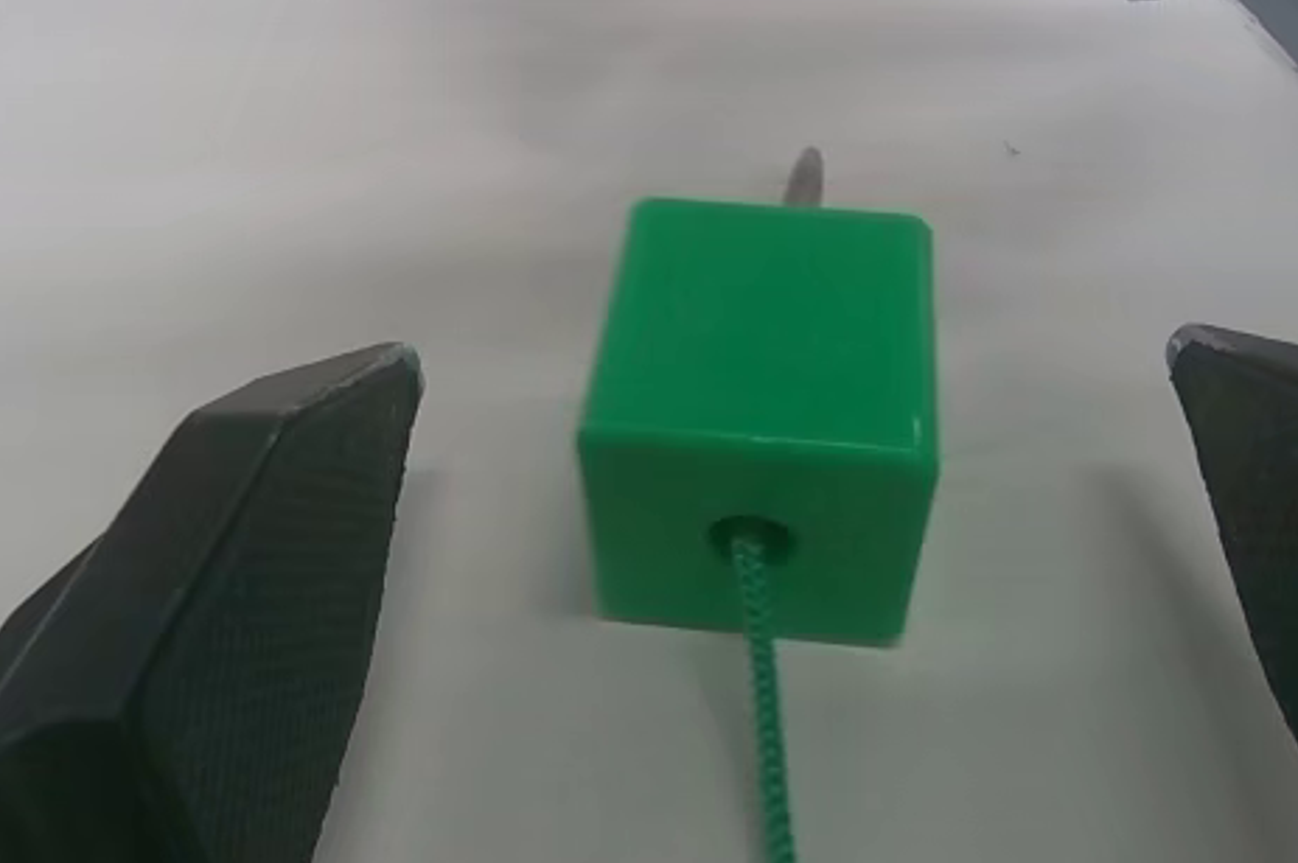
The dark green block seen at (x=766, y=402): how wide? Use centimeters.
2.8cm
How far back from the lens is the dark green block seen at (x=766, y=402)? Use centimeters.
8.7cm
